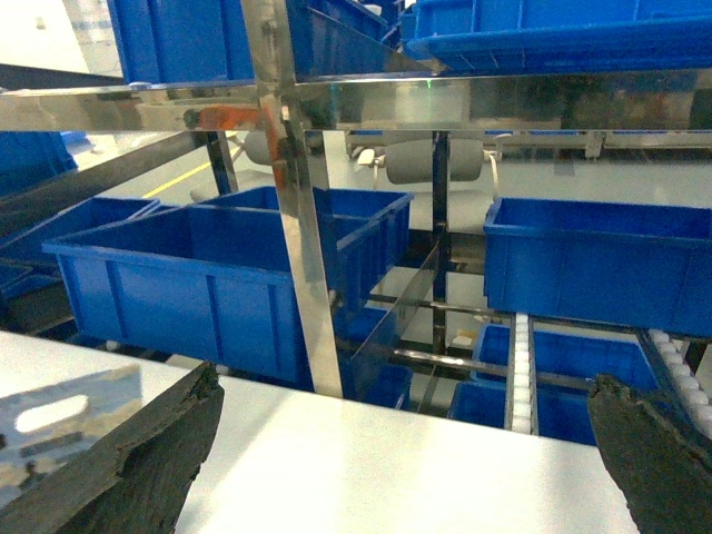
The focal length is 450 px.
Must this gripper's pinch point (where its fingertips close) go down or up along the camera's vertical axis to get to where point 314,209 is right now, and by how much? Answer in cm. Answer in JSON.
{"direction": "up", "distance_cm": 8.6}

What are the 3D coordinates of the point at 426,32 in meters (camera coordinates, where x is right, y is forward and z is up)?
(0.043, 0.311, 0.171)

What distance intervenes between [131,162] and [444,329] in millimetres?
859

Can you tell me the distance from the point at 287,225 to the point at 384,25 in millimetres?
690

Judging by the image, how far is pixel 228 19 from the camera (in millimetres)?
641

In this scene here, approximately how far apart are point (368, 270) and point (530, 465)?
49.2 centimetres

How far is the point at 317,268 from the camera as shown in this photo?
0.447 meters

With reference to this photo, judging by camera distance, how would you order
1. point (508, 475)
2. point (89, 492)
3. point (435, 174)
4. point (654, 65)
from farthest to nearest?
point (435, 174)
point (508, 475)
point (654, 65)
point (89, 492)

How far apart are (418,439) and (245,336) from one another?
289 millimetres

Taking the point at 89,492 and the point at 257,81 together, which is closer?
the point at 89,492

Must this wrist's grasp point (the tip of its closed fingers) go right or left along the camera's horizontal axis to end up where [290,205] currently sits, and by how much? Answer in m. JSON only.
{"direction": "left", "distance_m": 0.078}

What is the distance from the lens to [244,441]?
493 mm

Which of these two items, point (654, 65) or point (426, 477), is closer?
point (654, 65)

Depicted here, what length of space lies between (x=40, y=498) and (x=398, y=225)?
982 mm

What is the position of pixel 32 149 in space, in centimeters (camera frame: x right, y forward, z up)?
(-66.1, 88.5, 25.7)

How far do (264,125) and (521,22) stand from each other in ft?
0.693

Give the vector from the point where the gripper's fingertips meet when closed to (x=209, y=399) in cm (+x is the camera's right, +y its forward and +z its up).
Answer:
(-4.1, -0.9, -0.2)

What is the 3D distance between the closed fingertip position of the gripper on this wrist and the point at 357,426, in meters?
0.421

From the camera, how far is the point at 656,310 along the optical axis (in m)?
0.753

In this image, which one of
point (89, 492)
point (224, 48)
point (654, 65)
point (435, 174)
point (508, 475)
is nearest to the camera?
point (89, 492)

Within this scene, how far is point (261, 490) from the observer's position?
0.442 meters

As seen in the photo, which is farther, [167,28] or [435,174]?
[435,174]

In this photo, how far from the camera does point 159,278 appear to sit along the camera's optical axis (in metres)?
0.651

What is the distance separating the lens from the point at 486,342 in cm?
116.4

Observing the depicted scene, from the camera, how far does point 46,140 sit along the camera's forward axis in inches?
35.83

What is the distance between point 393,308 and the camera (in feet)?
2.528

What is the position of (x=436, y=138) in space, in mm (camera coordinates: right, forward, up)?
(161, 1010, 315)
